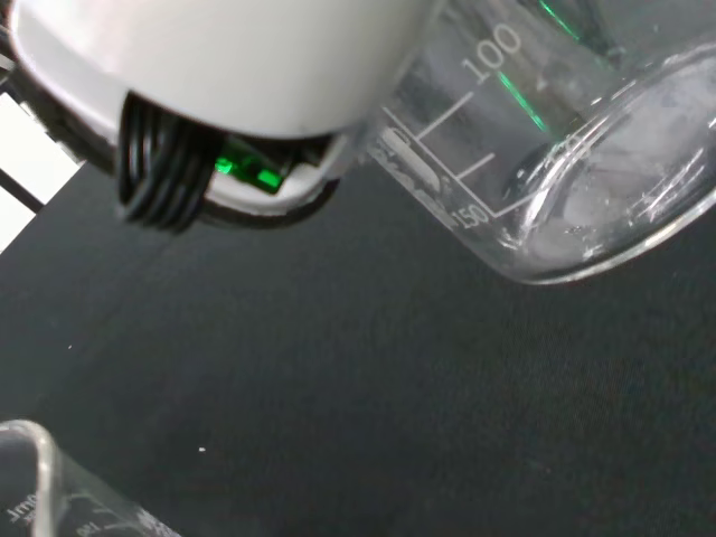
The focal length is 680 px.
1. Please tell me the depth of the point at (x=197, y=351) as seen from the camera.
[A] 70.3 cm
[B] 16.4 cm
[C] 33.9 cm
C
2. Does the point at (x=262, y=234) sit beyond the 91 cm mark from the camera?
[A] Yes
[B] No
B
3. Let me know the depth of the point at (x=411, y=242).
[A] 31.8 cm
[B] 3.6 cm
[C] 15.4 cm
[D] 7.4 cm
A
4. How much deeper does the point at (x=50, y=216) sit in the image than the point at (x=153, y=354)?
[A] 40.6 cm
[B] 23.0 cm
B
